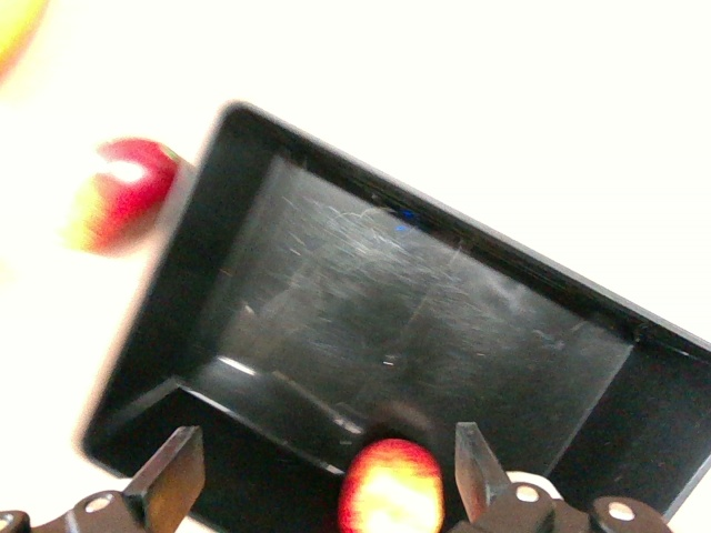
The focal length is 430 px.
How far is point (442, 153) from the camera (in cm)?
31.3
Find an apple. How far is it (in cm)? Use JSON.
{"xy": [391, 493], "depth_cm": 28.6}
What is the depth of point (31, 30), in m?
0.336
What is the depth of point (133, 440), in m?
0.289
